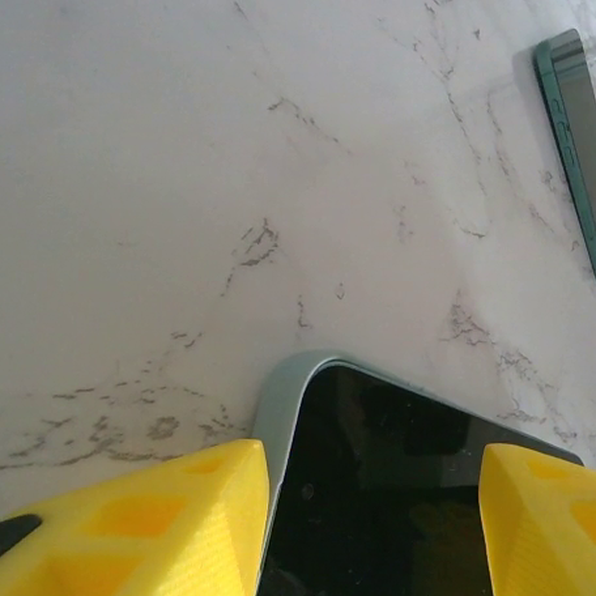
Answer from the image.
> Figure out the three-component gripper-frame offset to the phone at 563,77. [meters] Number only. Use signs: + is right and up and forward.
0.102, 0.046, 0.240
